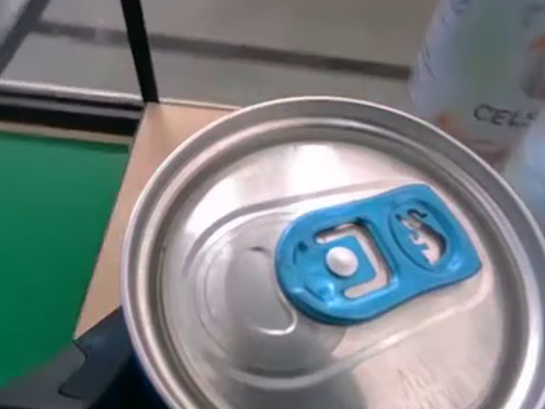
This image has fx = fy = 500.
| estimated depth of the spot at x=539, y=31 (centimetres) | 15 |
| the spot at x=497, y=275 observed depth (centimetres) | 6 |
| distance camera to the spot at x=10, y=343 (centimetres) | 27 |
